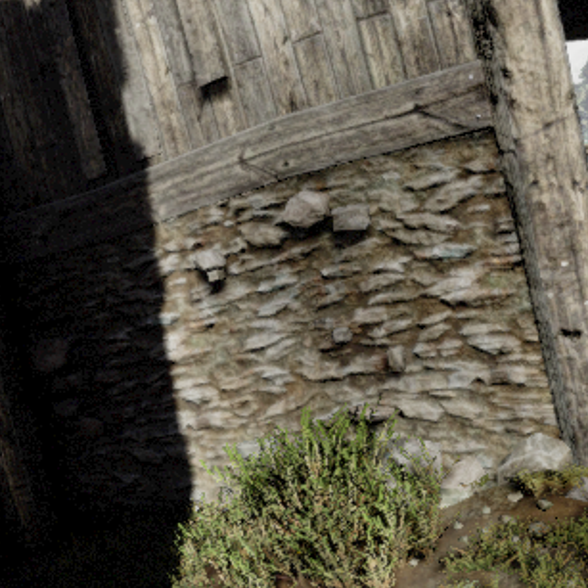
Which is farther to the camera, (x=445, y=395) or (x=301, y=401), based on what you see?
(x=301, y=401)

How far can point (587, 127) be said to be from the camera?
6843 cm

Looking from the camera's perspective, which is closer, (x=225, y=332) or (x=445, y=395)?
(x=445, y=395)

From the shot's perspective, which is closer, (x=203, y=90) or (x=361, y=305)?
(x=361, y=305)

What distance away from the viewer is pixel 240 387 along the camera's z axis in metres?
5.00

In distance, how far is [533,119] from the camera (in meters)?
3.86

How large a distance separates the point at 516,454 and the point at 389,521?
1257 mm

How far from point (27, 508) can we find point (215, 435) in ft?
6.29

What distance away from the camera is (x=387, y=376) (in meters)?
4.44

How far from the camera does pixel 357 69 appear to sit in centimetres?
445

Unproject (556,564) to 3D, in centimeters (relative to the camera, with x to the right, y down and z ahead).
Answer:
(142, 146, 300)

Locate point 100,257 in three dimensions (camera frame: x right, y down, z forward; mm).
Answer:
(-1571, -255, 5440)

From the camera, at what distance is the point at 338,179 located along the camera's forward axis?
4564mm

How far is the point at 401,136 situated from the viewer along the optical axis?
430cm

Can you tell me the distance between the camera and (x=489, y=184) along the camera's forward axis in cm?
413

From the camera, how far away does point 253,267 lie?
4892 mm

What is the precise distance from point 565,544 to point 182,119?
4013mm

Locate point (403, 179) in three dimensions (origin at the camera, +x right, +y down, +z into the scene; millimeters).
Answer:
(781, -772, 4367)

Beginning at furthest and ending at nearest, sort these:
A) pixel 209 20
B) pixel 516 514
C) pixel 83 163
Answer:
pixel 83 163, pixel 209 20, pixel 516 514

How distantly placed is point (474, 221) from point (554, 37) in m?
1.18

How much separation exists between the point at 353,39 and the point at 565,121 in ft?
5.05

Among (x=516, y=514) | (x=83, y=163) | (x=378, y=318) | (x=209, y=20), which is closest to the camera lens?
(x=516, y=514)

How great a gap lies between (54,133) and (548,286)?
4.14 metres
